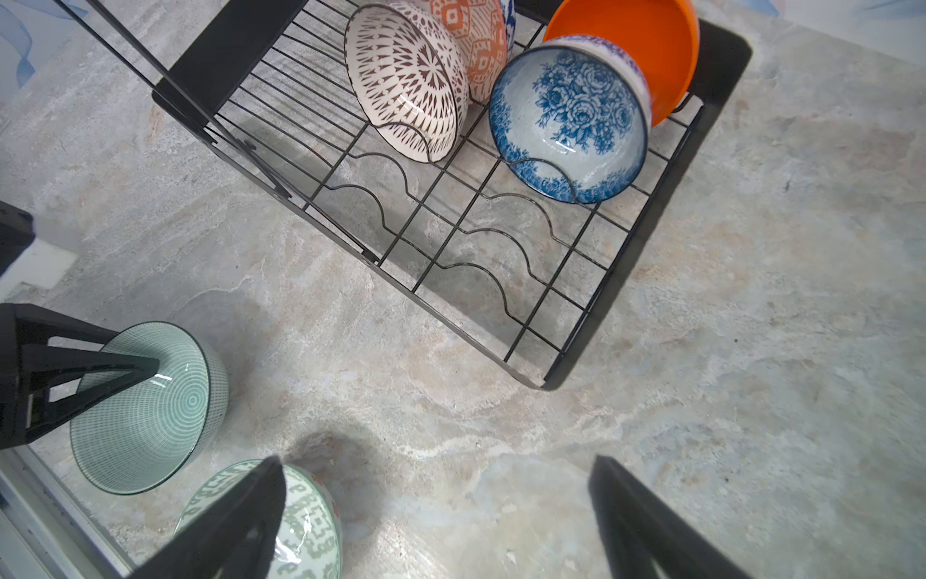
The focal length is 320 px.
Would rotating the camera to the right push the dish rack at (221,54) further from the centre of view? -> Yes.
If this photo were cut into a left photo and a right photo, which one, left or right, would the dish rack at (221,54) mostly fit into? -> Left.
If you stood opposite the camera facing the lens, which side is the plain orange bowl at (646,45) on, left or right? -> Left.
